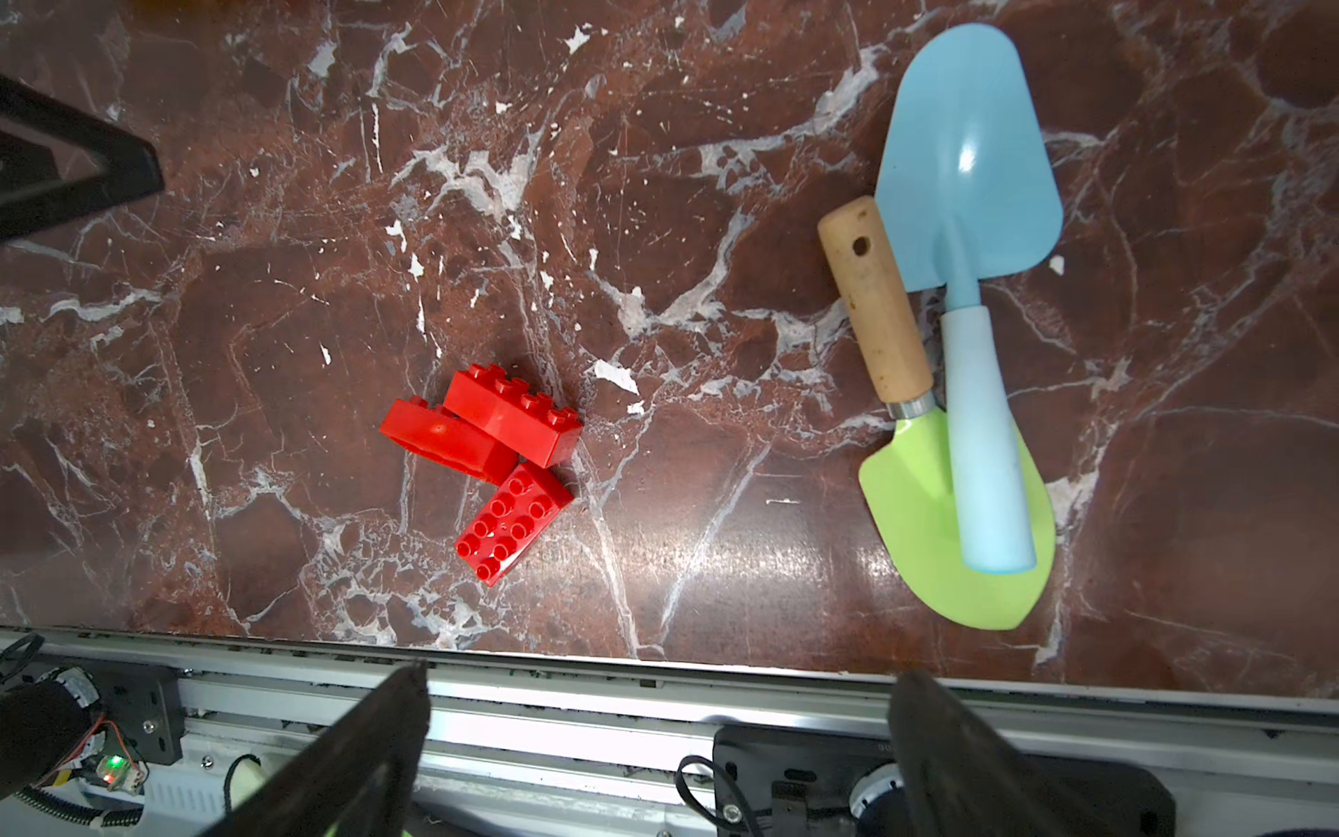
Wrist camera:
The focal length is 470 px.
1. After a horizontal mirror of the image, is the red lego near (532, 495) found to the left or right of the wooden handle near (853, 236)?
A) right B) left
A) right
2. To crop the red lego near (532, 495) out of the photo while keeping the light blue scoop near (969, 199), which edge should you trim from: top or bottom?
A) bottom B) top
A) bottom
3. Which direction, left or right, is a sideways-moving arm going if it passes over the red lego near (532, 495) before the wooden handle near (853, 236)?
A) left B) right
B) right
4. If a marble started at the light blue scoop near (969, 199) and rolled straight toward the left edge of the photo, would it cross the photo's centre line?
A) no B) yes
B) yes
